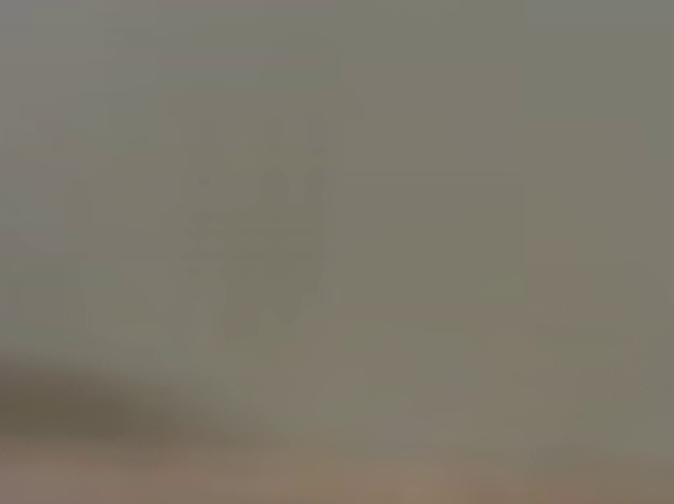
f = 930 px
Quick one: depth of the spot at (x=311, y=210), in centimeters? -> That's 65.5 cm.
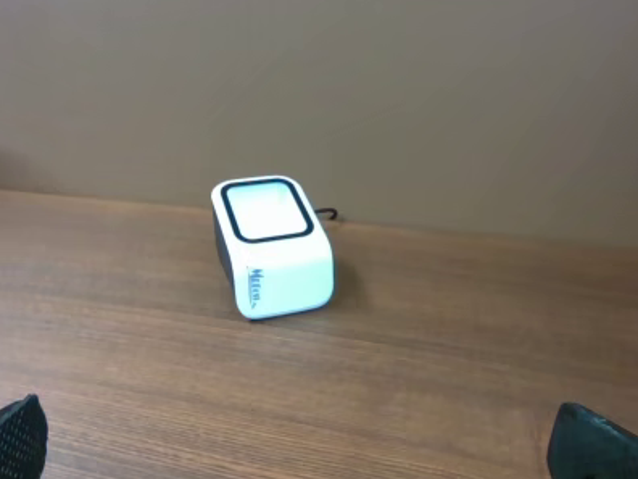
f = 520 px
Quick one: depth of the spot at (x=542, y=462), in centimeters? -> That's 32.4 cm.
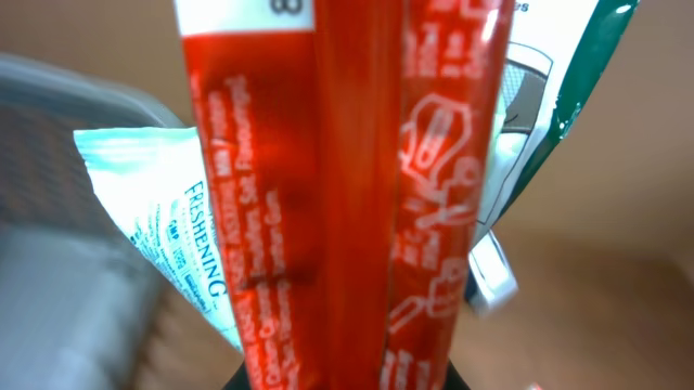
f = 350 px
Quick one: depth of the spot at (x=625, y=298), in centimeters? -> That's 77.5 cm.
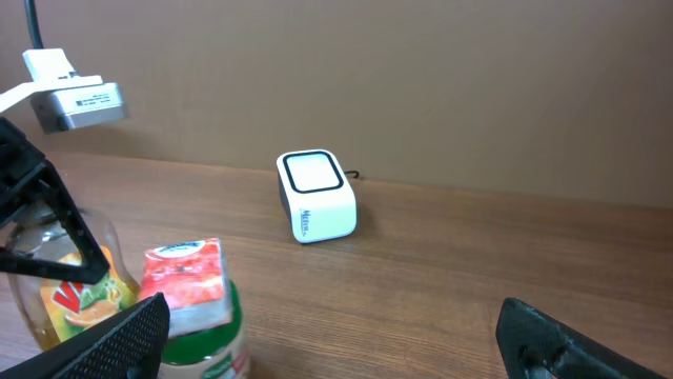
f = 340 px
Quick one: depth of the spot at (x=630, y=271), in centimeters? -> That's 40.2 cm.
